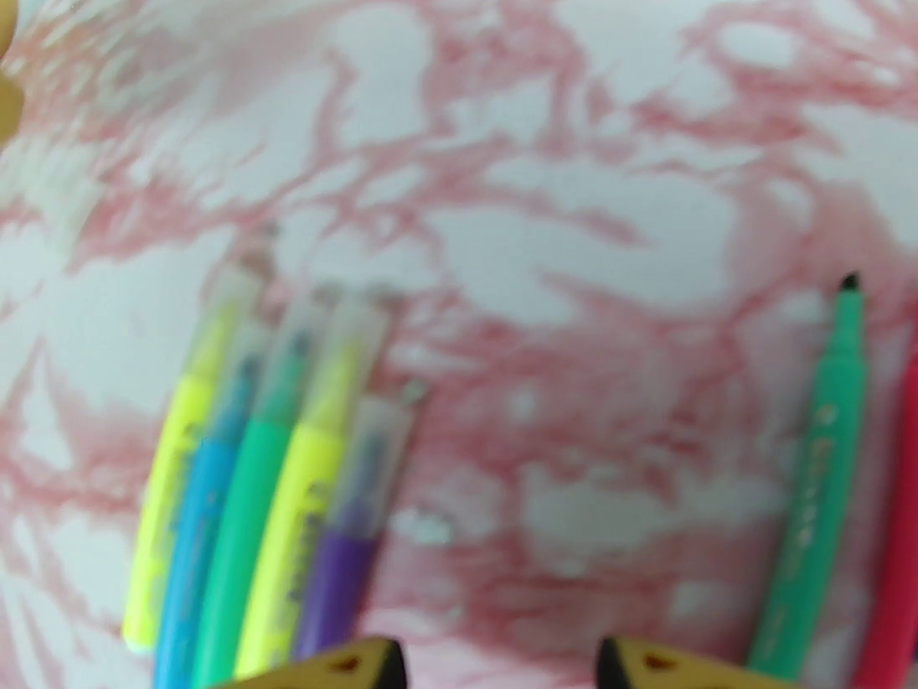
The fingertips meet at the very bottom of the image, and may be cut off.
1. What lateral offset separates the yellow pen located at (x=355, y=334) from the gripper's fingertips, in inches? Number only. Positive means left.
+1.6
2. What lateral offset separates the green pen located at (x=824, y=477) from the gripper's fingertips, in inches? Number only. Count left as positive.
-3.0
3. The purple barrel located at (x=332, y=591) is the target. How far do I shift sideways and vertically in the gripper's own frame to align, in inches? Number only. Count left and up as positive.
+1.8, -0.9
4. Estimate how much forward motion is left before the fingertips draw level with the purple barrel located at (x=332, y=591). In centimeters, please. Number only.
3.7
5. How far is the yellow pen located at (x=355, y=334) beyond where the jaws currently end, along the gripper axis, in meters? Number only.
0.080
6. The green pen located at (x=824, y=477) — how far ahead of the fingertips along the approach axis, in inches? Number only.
1.5
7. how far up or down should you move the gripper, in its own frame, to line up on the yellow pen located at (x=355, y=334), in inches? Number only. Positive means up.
+1.2
